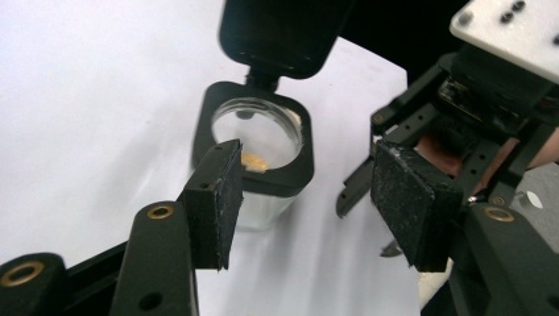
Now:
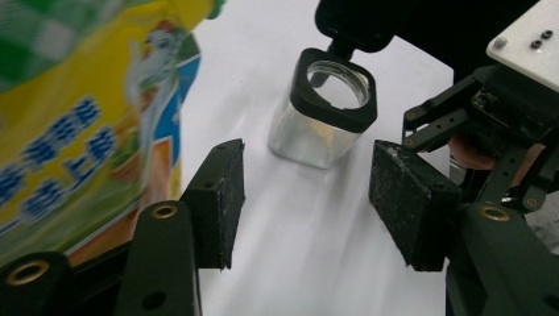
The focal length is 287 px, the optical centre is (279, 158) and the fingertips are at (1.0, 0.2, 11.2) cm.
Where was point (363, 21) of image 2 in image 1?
[285, 41]
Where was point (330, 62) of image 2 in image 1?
[248, 98]
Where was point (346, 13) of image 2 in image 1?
[260, 33]
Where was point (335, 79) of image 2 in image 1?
[261, 117]
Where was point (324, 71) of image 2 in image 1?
[245, 109]
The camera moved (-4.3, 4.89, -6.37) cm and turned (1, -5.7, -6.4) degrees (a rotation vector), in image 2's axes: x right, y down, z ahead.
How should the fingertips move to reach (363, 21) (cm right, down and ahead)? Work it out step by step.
In image 1: (285, 41)
Lens distortion: small
Corrected for the turn = (285, 41) rotated by (-1, 5.7, 6.4) degrees = (326, 49)
Parallax in x = 326 − 363 = -37 px
Pixels from centre = 326 − 279 = 47 px
Depth = (focal length × move right − pixels from centre × move ahead) / parallax = (287 × (-4.3) − 47 × (-6.37)) / (-37) = (-1234.1 − (-299.39)) / (-37) = -934.71 / (-37) = 25.3 cm
Right of the camera = (x − centre x) × depth / focal length = (363 − 279) × 25.3 / 287 = 7.4 cm
Down from the camera = (y − centre y) × depth / focal length = (21 − 158) × 25.3 / 287 = -12.1 cm
Offset = (right, down, depth) − fingertips = (7.4, -12.1, 25.3) − (1.0, 0.2, 11.2) = (6.4, -12.3, 14.1) cm
Is that point where the fingertips would close? no
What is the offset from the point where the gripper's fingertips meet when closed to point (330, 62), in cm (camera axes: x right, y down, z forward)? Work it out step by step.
In image 1: (248, 98)
Lens distortion: small
Corrected for the turn = (248, 98) rotated by (-1, 5.7, 6.4) degrees = (283, 102)
Parallax in x = 283 − 330 = -47 px
Pixels from centre = 283 − 279 = 4 px
Depth = (focal length × move right − pixels from centre × move ahead) / parallax = (287 × (-4.3) − 4 × (-6.37)) / (-47) = (-1234.1 − (-25.48)) / (-47) = -1208.62 / (-47) = 25.7 cm
Right of the camera = (x − centre x) × depth / focal length = (330 − 279) × 25.7 / 287 = 4.6 cm
Down from the camera = (y − centre y) × depth / focal length = (62 − 158) × 25.7 / 287 = -8.6 cm
Offset = (right, down, depth) − fingertips = (4.6, -8.6, 25.7) − (1.0, 0.2, 11.2) = (3.6, -8.8, 14.5) cm
Is that point where the fingertips would close? no
